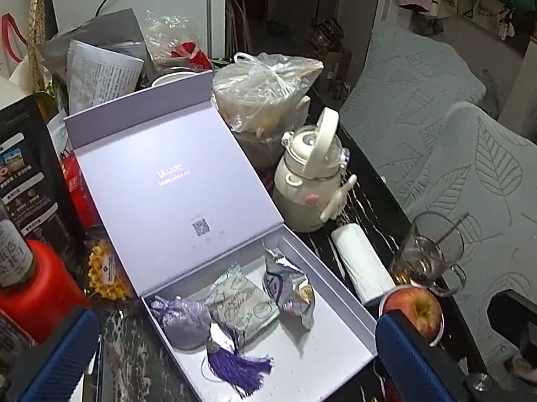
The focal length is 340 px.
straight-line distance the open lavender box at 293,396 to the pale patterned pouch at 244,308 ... 12.6cm
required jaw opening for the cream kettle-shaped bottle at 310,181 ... 10.5cm
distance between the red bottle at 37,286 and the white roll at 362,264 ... 41.3cm
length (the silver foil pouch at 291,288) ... 10.9cm
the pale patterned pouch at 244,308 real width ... 9.1cm
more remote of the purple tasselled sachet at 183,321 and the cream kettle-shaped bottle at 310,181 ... the cream kettle-shaped bottle
